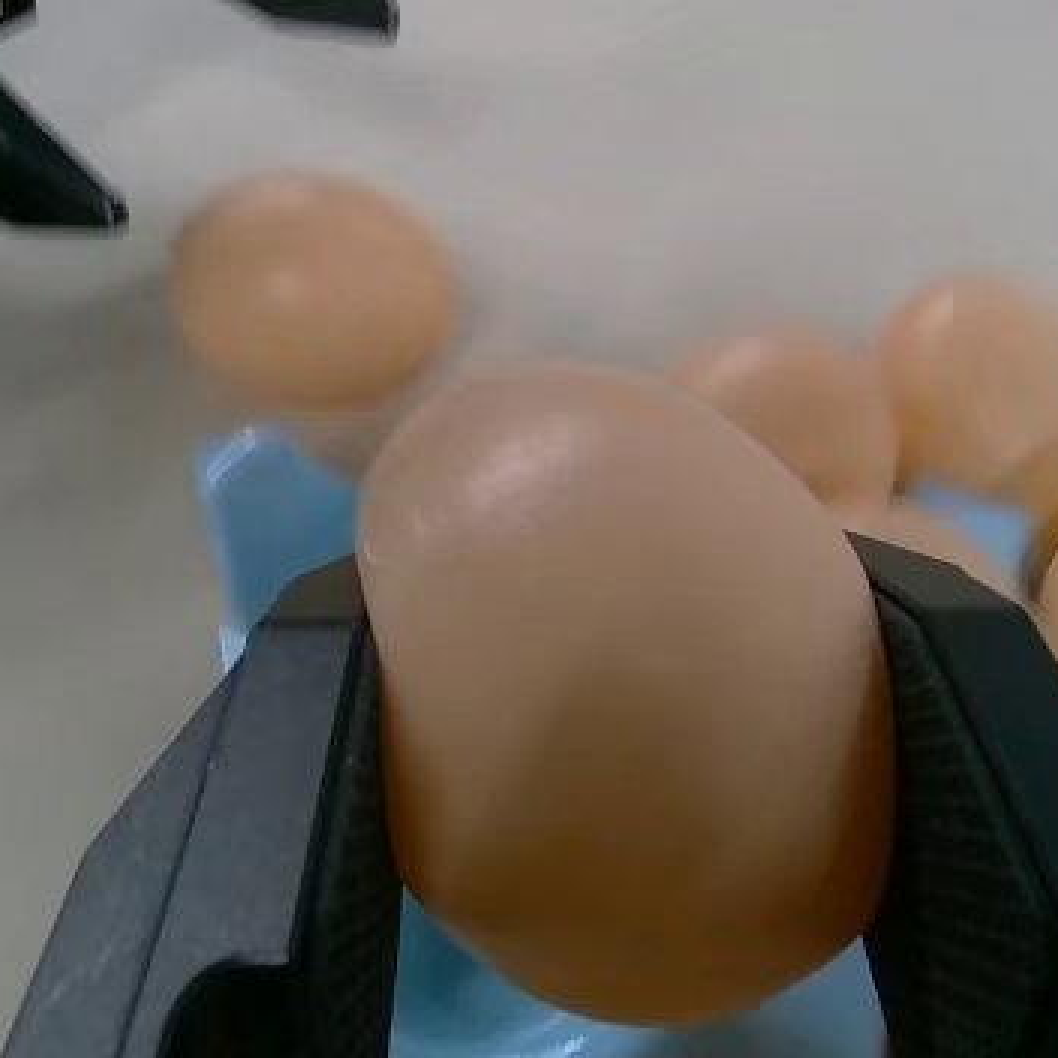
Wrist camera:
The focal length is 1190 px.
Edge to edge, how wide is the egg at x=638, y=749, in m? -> 0.032 m
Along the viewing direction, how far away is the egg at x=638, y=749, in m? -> 0.070 m
